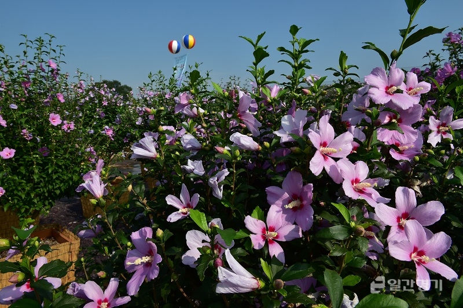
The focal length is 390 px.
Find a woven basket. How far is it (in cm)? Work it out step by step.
Location: (98, 210)
Opposite edges: (82, 211), (128, 191)
Apparent size = sqrt((128 - 82)^2 + (211 - 191)^2) = 50 px
True size: about 45.0 cm
Distance from the camera = focal length * true size / apparent size = 390 * 45.0 / 50 = 351.0 cm
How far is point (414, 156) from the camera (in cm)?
134.9
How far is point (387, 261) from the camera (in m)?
1.26
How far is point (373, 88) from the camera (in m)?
1.30
